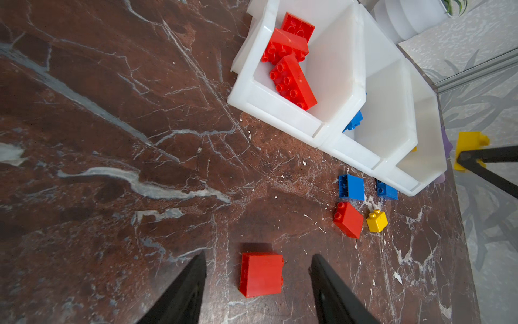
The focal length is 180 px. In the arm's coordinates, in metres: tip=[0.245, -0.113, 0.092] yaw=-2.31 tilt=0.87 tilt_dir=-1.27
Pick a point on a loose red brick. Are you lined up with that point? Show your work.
Loose red brick: at (260, 274)
Spot straight below the gripper: (207, 242)
Gap right in the picture ≈ 0.048 m
Gap up in the picture ≈ -0.028 m
Picture right, in the arm's axes = (cos(yaw), sin(yaw)) = (cos(-2.31), sin(-2.31)) = (-0.674, -0.739)
Picture up, in the arm's axes = (-sin(yaw), cos(yaw)) = (0.739, -0.674)
Move = gap right × picture right + gap up × picture up = 0.048 × (-0.674, -0.739) + (-0.028) × (0.739, -0.674) = (-0.053, -0.017) m
Goal = tip + move = (0.245, -0.113) + (-0.053, -0.017) = (0.192, -0.130) m
Length of the move = √((-0.053)² + (-0.017)²) = 0.056 m
Lined up (within 0.02 m)? 0.056 ≥ 0.02, so no
